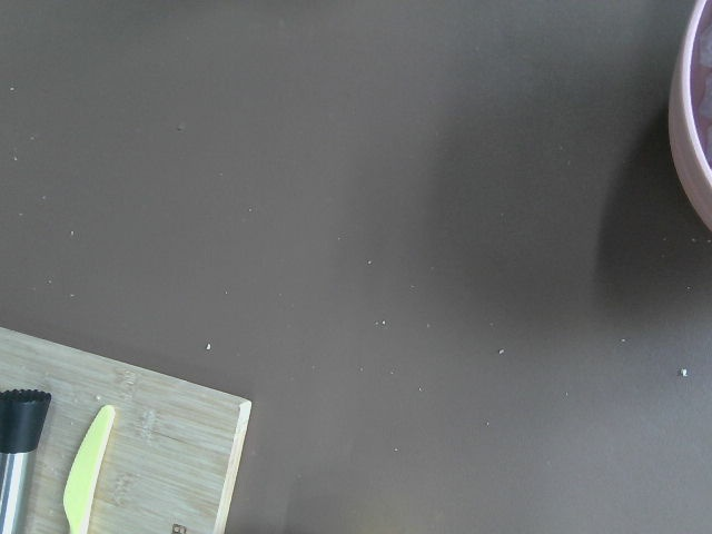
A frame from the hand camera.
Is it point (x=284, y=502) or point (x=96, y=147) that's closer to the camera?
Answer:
point (x=284, y=502)
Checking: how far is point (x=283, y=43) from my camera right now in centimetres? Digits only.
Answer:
36.1
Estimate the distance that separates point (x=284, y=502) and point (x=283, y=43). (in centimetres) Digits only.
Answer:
30.9
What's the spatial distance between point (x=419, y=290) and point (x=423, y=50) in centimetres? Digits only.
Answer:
15.8
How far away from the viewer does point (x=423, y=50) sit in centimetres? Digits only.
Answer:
33.8
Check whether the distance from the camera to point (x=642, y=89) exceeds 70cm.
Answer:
no
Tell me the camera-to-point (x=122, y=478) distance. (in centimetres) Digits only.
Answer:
33.7
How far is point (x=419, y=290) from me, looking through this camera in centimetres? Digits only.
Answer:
32.3
